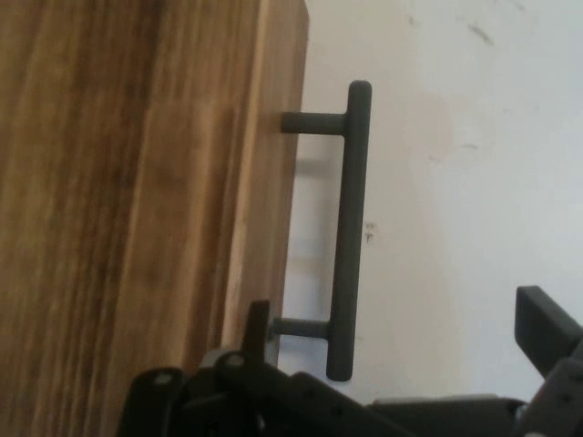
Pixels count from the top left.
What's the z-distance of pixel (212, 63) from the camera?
28.5 centimeters
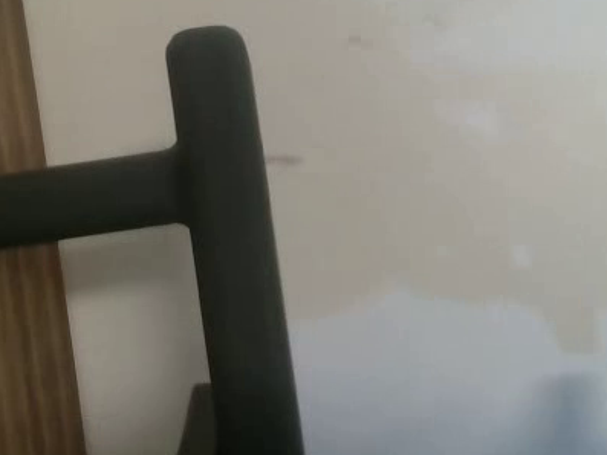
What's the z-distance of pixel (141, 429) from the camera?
23.1 centimeters
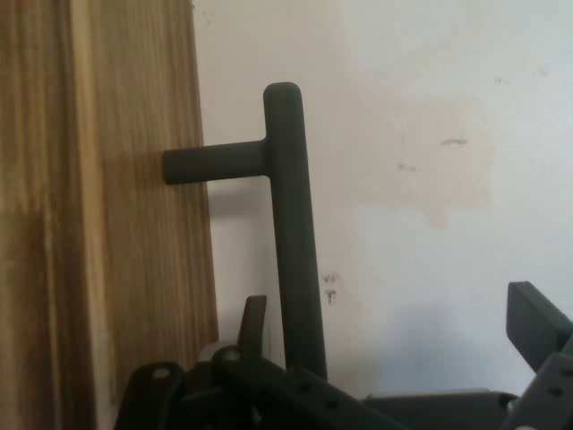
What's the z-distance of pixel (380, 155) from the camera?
26.3 centimeters
